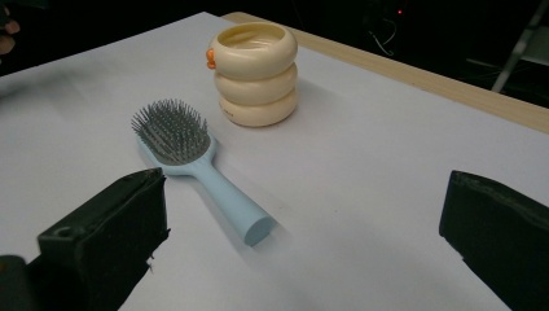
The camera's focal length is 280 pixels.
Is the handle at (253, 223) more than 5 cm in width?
No.
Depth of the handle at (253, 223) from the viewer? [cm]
Close to 22.2 cm.
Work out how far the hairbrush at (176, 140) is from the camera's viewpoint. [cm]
I'd say 30.7 cm.
